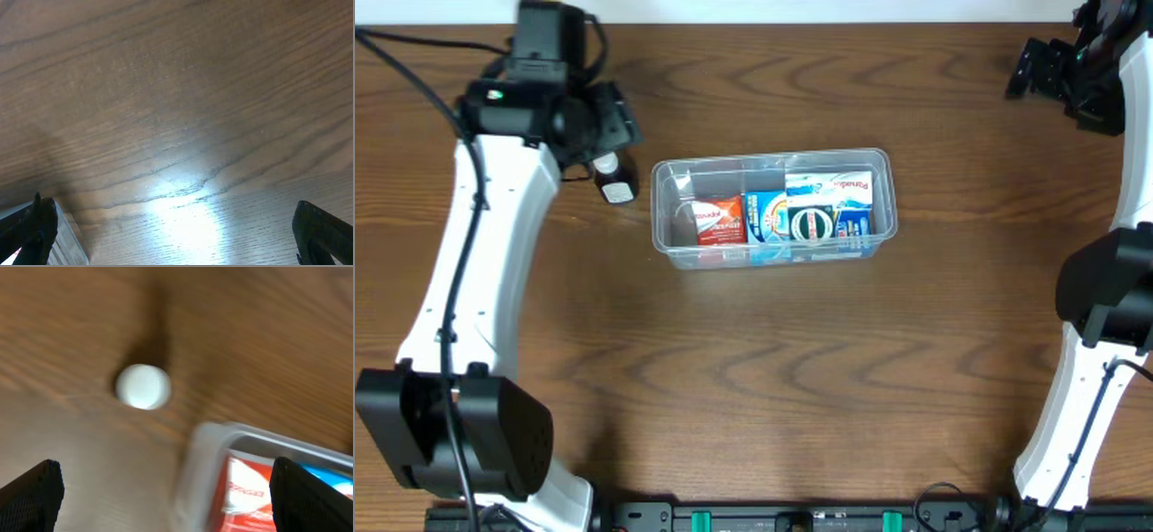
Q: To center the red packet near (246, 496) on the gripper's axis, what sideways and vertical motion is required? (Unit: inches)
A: 3.3 in to the right, then 6.1 in down
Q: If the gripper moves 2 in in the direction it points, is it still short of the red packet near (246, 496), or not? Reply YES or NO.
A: YES
